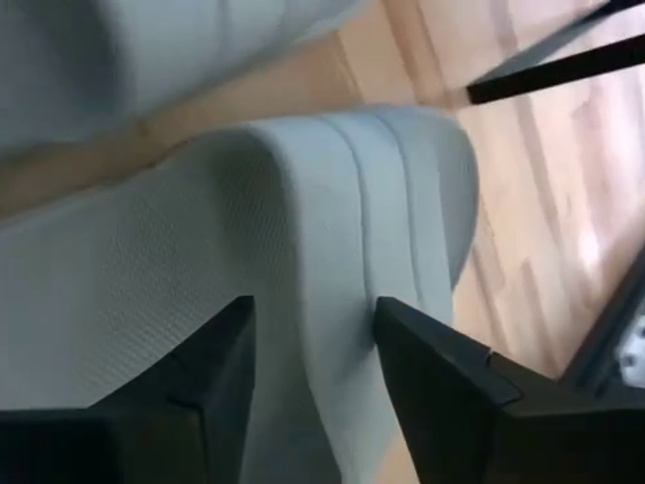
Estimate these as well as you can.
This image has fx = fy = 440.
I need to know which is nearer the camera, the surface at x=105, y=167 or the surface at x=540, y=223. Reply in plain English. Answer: The surface at x=105, y=167 is closest.
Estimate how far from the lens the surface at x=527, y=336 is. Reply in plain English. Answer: Maybe 10.7 inches.
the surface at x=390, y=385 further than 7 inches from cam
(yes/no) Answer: No
